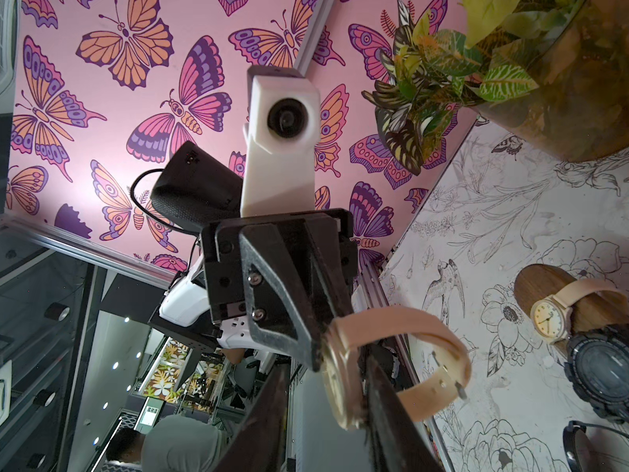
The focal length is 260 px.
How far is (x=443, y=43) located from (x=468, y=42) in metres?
0.026

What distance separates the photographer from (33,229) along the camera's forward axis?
716mm

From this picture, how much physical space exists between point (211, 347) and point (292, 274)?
419 millimetres

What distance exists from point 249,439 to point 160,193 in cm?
20.1

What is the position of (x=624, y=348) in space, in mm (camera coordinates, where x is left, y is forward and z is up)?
(-204, 167, -69)

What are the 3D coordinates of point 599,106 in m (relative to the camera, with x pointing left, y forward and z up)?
(-0.300, 0.265, 0.127)

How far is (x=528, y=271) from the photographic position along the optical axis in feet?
0.843

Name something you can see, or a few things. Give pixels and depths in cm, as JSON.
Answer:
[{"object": "pale dial", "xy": [546, 320], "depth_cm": 22.5}]

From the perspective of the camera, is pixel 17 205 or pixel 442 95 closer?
pixel 442 95

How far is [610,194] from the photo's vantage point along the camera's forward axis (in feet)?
0.939

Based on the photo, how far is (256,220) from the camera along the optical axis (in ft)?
0.545

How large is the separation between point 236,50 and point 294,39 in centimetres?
12.7

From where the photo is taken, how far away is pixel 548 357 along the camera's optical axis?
28.9 centimetres

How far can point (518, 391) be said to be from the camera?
30.5cm

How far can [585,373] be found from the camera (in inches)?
7.29

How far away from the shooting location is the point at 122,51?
0.576 meters

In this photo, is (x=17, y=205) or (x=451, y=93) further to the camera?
(x=17, y=205)

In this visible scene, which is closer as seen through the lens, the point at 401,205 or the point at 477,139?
the point at 477,139
